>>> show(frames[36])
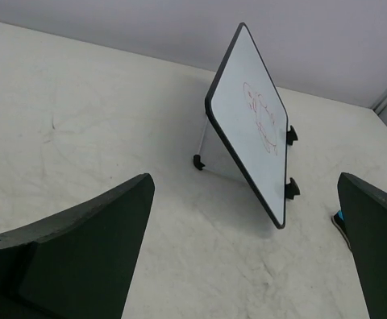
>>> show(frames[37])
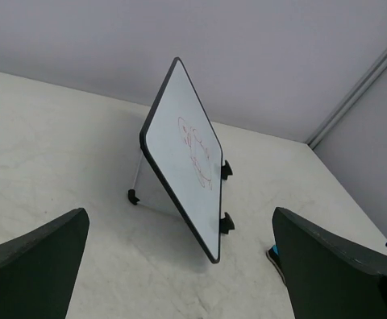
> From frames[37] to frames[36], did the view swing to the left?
Yes.
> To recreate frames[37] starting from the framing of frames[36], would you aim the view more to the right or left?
Right.
